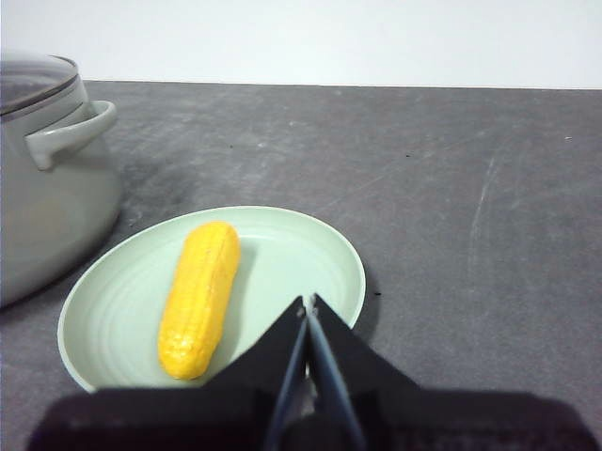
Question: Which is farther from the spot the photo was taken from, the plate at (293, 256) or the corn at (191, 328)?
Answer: The plate is farther.

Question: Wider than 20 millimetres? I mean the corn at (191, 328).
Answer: Yes.

